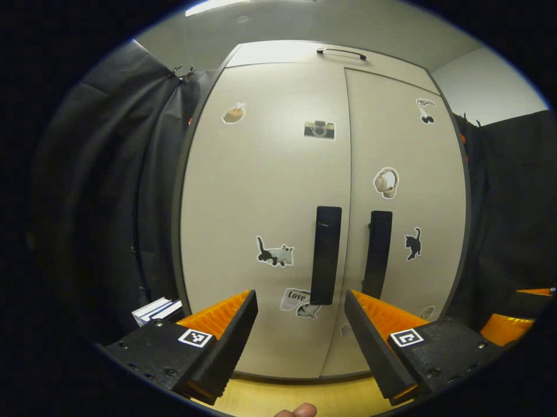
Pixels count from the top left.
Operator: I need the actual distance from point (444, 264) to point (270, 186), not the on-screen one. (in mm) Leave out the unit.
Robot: 268
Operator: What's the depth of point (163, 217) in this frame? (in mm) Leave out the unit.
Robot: 606
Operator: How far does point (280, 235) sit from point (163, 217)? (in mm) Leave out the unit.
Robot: 603
